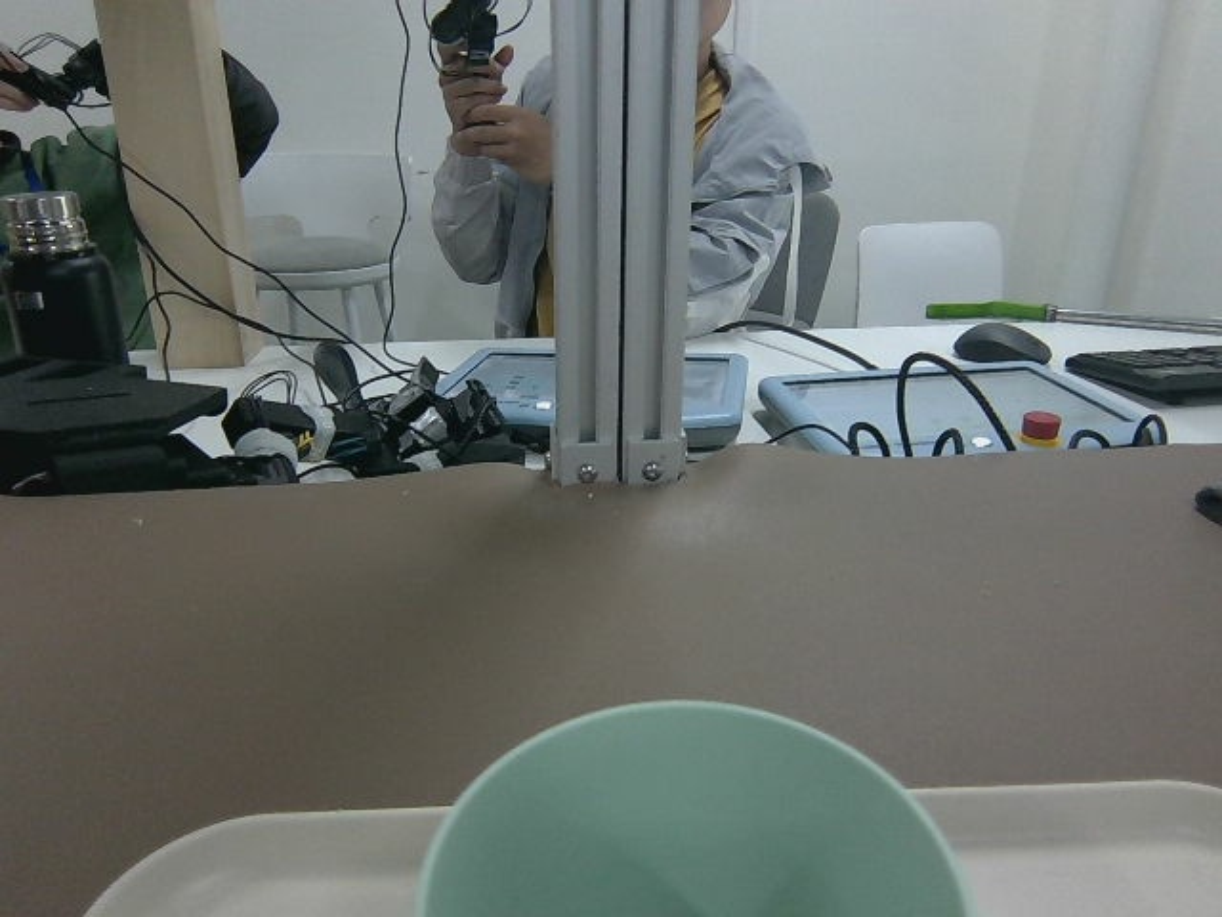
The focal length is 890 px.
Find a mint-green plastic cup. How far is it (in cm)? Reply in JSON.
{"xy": [673, 807], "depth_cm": 18.7}
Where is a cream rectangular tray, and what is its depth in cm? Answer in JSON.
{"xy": [1075, 849], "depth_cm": 23.9}
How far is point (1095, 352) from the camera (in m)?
1.101
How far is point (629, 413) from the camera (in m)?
0.446
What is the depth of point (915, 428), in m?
0.766
